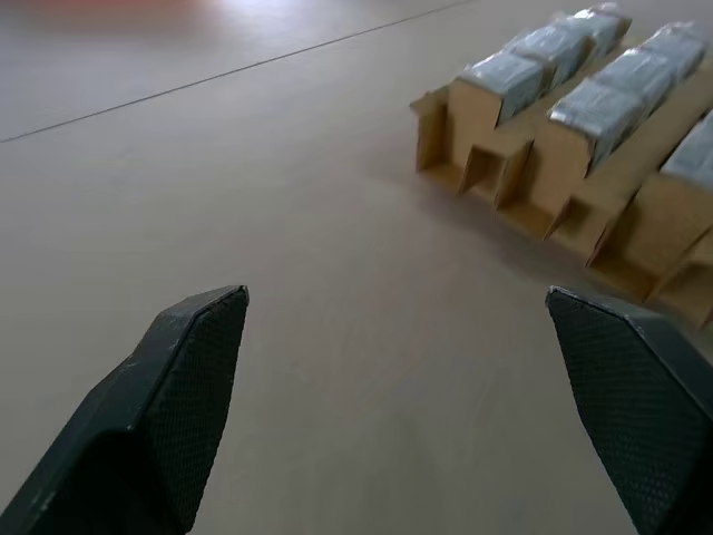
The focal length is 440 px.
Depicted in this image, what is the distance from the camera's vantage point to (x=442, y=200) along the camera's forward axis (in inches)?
8.04

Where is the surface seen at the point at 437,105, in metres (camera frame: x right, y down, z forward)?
(0.036, -0.075, 0.196)

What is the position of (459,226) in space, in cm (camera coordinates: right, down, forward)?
(4.5, -2.0, 19.4)

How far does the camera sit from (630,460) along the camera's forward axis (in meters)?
0.071

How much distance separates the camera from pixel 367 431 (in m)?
0.124

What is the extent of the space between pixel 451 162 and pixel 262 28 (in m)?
0.180

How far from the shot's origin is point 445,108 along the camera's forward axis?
0.654ft

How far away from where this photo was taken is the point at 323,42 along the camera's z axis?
0.294 meters

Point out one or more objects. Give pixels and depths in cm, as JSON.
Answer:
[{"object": "cameras", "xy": [502, 74], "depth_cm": 19.6}, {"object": "cardboard divider tray", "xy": [524, 190], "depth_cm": 19.2}]

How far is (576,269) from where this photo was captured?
18.2 centimetres

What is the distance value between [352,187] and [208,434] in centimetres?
14.5

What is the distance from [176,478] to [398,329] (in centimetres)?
10.0

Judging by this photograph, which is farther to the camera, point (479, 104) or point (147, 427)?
point (479, 104)

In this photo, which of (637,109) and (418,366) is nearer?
(418,366)

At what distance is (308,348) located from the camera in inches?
5.65

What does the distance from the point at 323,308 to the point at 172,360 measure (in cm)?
9.4

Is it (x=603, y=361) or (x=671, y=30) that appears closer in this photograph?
(x=603, y=361)

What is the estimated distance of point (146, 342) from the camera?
6.8 cm
